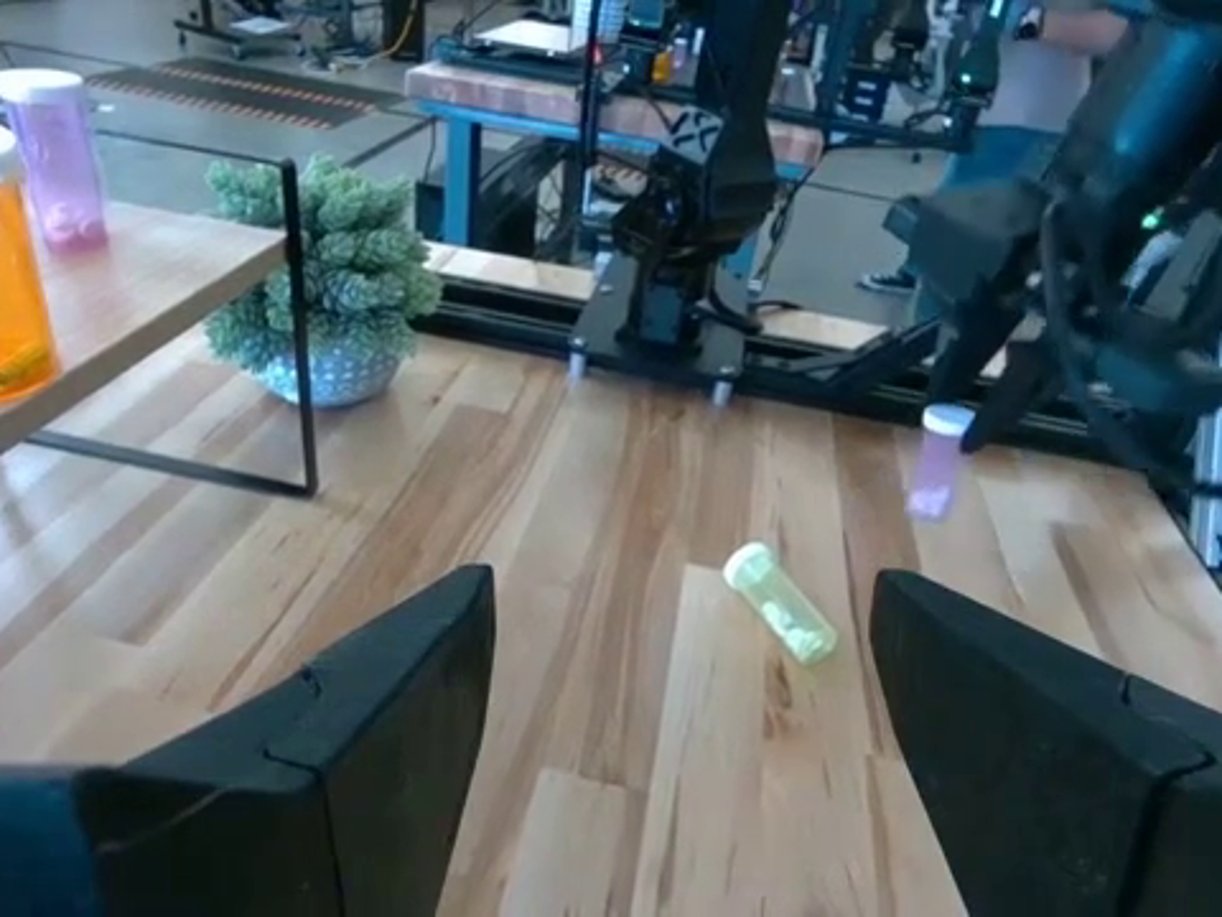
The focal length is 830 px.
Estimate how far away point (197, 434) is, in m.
0.48
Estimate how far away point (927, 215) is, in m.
0.49
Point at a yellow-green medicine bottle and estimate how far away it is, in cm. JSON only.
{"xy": [757, 576], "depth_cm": 41.8}
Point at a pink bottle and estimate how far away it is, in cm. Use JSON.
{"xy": [44, 92], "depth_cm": 29.9}
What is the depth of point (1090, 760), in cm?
6.6
